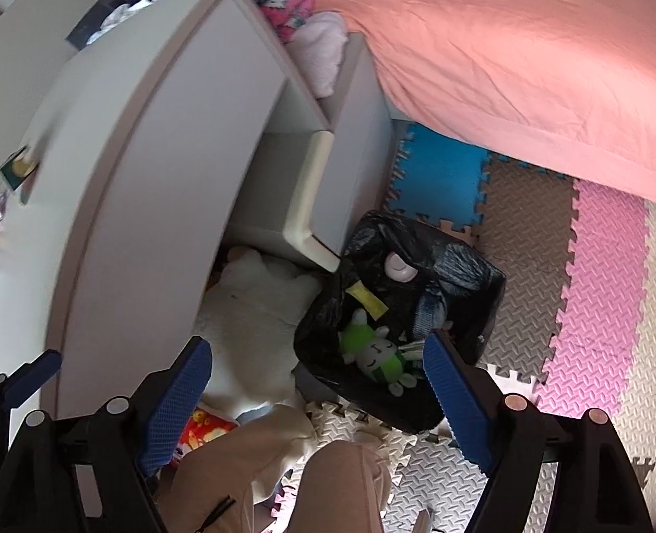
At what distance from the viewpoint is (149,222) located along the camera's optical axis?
240mm

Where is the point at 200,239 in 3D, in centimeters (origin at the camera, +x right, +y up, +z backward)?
(-12.9, 2.6, -30.7)

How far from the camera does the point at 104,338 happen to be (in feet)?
0.705

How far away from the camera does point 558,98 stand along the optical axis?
47.2 cm

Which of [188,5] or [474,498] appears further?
[474,498]

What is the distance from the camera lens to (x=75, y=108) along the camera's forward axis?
240 mm

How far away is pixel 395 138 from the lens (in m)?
0.902

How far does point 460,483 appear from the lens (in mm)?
635

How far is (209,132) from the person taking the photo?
10.89 inches

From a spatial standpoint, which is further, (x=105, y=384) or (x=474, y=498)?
(x=474, y=498)

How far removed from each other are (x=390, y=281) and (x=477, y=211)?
1.019 feet

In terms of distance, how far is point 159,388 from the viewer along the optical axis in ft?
0.259

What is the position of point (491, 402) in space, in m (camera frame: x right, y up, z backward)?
(0.046, -0.038, -0.076)

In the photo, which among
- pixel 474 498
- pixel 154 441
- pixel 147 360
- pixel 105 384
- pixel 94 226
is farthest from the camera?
pixel 474 498

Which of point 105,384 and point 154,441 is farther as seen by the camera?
point 105,384

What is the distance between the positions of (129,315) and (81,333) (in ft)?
0.167

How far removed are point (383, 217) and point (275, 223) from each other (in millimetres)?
248

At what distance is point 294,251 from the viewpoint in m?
0.589

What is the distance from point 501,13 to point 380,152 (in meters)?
0.472

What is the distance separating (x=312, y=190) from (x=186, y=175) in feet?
0.810

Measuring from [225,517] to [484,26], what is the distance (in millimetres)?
962

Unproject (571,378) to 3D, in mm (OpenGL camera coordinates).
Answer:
(620, -291, -603)

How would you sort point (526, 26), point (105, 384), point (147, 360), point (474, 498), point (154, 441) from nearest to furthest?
point (154, 441), point (105, 384), point (147, 360), point (526, 26), point (474, 498)
